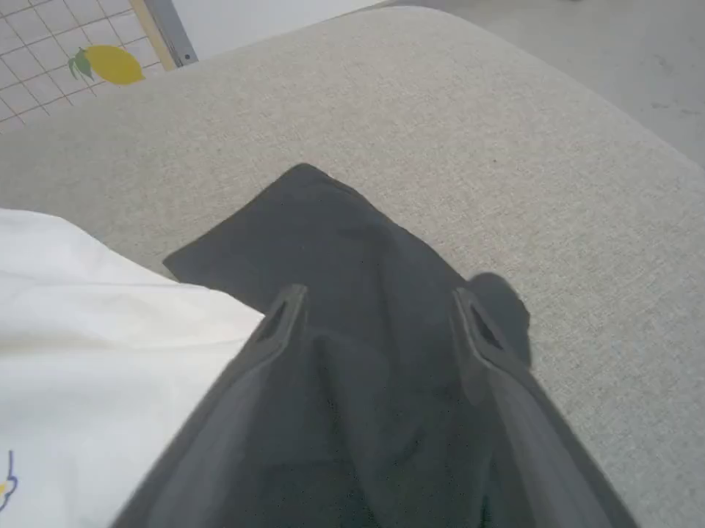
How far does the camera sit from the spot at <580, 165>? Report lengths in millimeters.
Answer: It's roughly 215 mm from the lens.
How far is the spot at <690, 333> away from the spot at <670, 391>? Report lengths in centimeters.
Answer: ~3.2 cm
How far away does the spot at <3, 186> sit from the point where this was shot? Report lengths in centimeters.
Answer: Its depth is about 26.4 cm.
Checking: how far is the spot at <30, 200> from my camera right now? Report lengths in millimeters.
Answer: Maybe 246 mm.
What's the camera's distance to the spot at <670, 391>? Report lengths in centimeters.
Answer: Maybe 14.2 cm.
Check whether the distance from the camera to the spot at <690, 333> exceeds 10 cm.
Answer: Yes.
